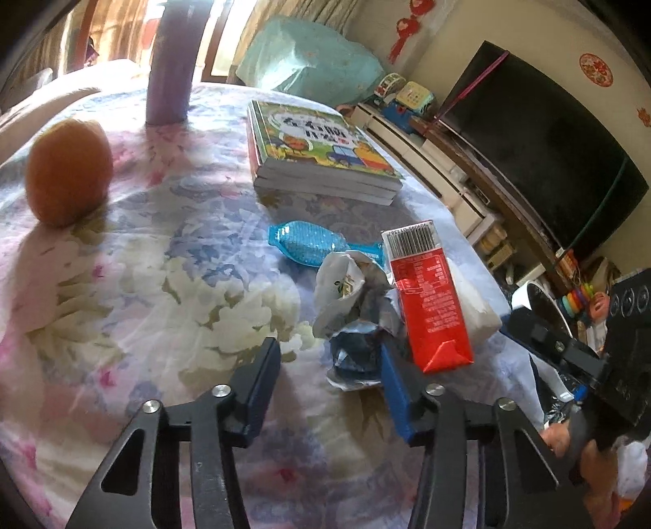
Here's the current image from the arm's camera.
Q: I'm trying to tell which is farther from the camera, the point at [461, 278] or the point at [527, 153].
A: The point at [527, 153].
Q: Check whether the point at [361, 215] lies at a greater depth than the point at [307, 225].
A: Yes.
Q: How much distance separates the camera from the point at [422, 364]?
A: About 119 mm.
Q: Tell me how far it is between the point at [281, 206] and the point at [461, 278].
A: About 159 mm.
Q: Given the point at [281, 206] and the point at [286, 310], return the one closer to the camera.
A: The point at [286, 310].
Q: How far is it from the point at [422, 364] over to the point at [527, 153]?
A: About 1438 mm.
